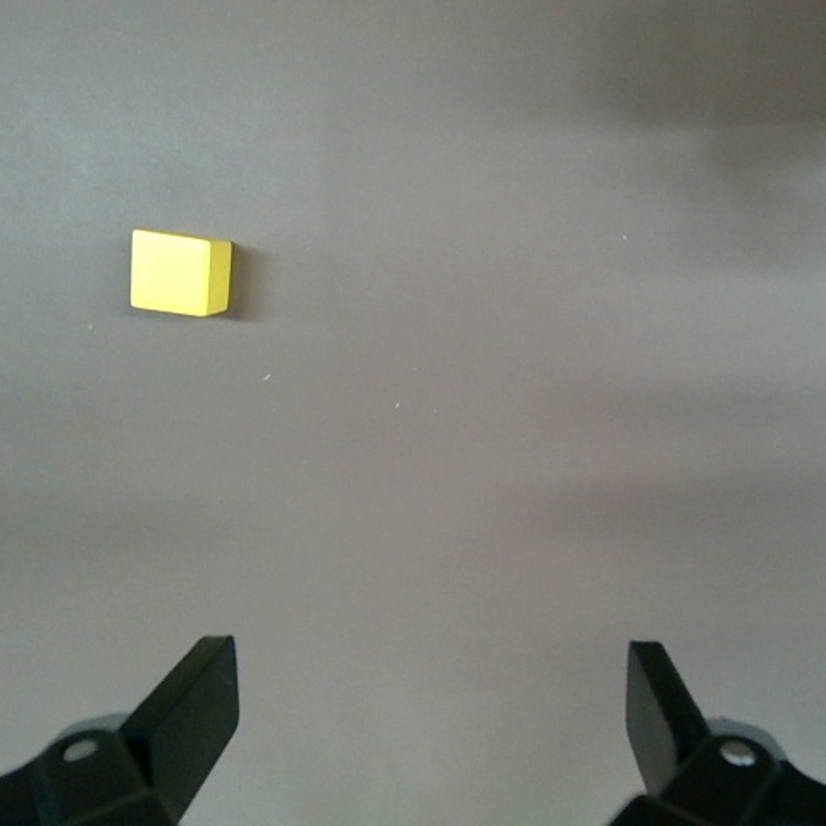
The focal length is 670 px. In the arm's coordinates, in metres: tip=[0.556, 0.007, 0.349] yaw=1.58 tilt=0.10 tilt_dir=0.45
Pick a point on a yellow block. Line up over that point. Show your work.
Yellow block: at (178, 271)
Going straight down, the gripper lands at: (443, 399)
Gap right in the picture ~ -0.168 m
Gap up in the picture ~ 0.097 m
Picture right, in the arm's axes = (cos(yaw), sin(yaw)) = (cos(1.58), sin(1.58)) = (-0.009, 1.000)
Picture up, in the arm's axes = (-sin(yaw), cos(yaw)) = (-1.000, -0.009)
Move = gap right * picture right + gap up * picture up = -0.168 * (-0.009, 1.000) + 0.097 * (-1.000, -0.009) = (-0.095, -0.169) m
Goal = tip + move = (0.556, 0.007) + (-0.095, -0.169) = (0.461, -0.162) m
Length of the move = sqrt((-0.095)**2 + (-0.169)**2) = 0.194 m
Lined up to begin with (within 0.02 m)? 0.194 >= 0.02, so no
